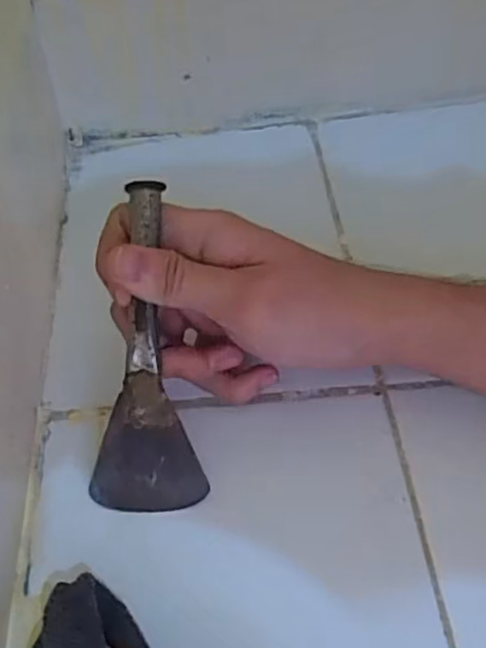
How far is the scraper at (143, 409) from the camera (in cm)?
28.9
